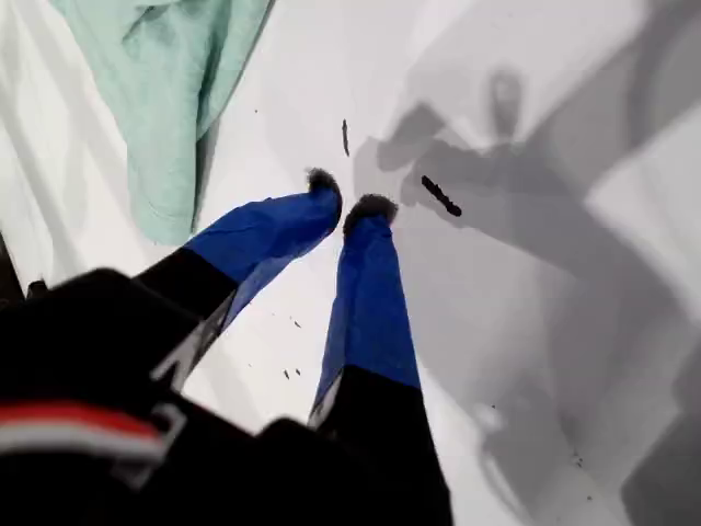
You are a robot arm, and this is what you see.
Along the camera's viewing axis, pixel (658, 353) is 16.6 centimetres out.
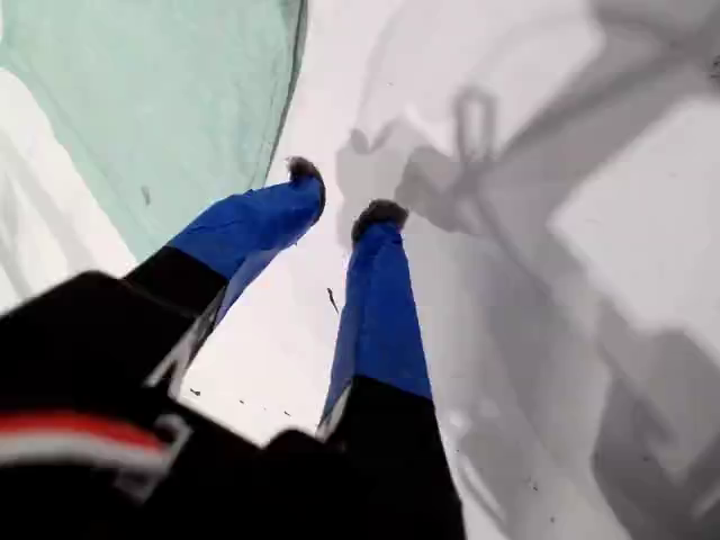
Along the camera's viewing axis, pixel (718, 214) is 15.1 centimetres out.
